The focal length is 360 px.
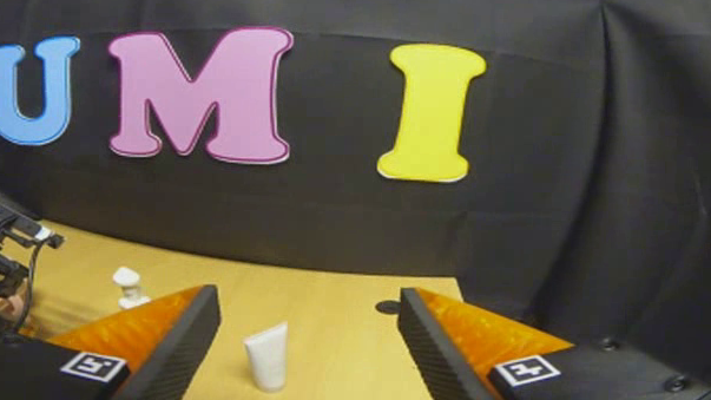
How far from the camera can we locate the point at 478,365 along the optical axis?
89 millimetres

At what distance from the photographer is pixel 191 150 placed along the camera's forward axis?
0.61 metres

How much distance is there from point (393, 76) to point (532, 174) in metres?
0.34

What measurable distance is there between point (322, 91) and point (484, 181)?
345 millimetres

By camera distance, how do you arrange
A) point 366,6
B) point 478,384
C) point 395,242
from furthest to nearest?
point 395,242
point 366,6
point 478,384

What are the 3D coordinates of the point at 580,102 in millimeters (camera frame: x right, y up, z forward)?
(462, 204, 570)

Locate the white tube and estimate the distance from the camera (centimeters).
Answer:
[265, 356], 35.2 centimeters

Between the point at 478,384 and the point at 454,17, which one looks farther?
the point at 454,17

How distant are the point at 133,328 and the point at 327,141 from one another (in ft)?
1.75

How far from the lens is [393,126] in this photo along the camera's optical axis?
1.945ft

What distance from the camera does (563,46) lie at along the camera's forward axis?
0.53 meters

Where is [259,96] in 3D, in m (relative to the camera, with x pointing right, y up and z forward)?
(-0.158, 0.198, 0.565)

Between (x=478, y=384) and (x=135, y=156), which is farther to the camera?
(x=135, y=156)

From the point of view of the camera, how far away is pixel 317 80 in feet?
1.83

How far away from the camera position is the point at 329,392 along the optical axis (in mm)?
434

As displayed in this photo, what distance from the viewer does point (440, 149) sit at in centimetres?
60.9

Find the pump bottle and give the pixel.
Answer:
[127,286]

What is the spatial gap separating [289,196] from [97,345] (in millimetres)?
574

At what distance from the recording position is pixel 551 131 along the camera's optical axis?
59.5 cm
